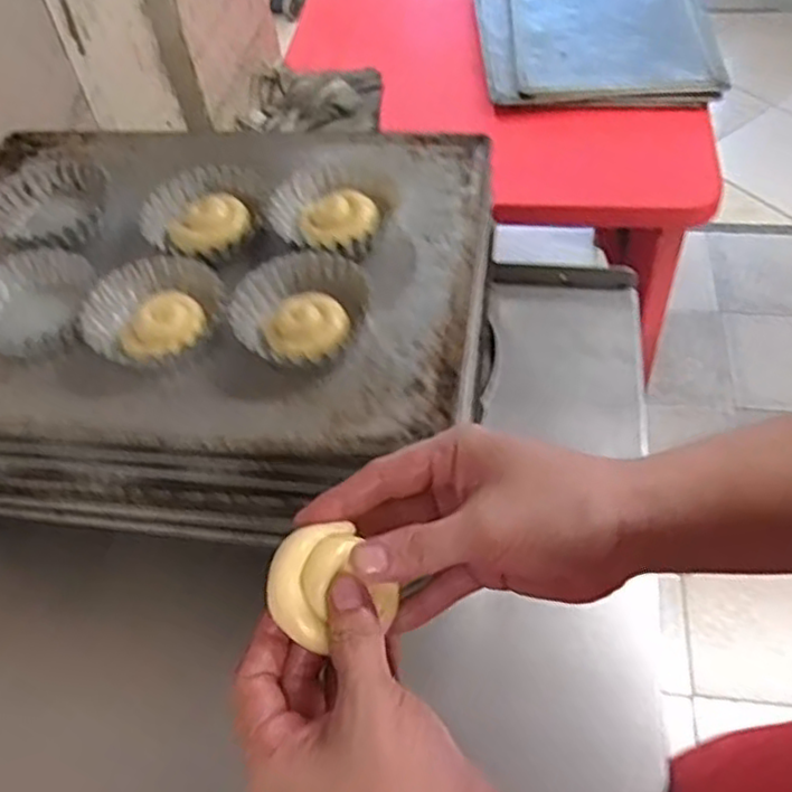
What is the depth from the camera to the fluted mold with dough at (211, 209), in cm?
61.2
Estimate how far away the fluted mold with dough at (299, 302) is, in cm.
53.5
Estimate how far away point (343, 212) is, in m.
0.59
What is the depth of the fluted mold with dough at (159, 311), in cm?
55.4
